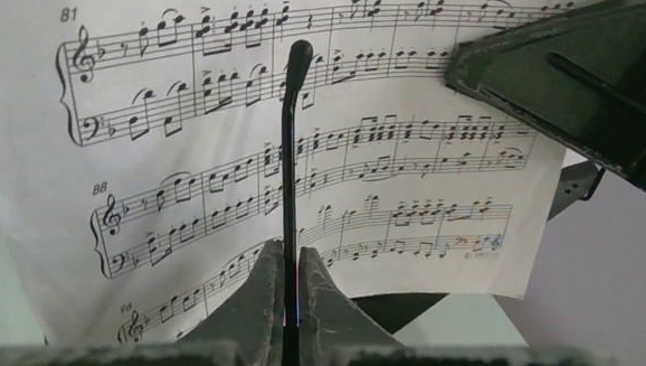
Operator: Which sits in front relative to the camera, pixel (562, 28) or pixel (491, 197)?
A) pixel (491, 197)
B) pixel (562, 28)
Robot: B)
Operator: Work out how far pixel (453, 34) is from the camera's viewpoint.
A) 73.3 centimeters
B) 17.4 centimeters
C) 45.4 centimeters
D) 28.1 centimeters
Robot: B)
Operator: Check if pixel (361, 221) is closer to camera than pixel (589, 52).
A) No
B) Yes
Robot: A)
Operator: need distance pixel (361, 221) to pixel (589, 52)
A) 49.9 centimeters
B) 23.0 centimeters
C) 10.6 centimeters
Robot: C)
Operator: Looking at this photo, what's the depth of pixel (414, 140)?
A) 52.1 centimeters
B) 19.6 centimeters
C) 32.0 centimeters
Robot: B)
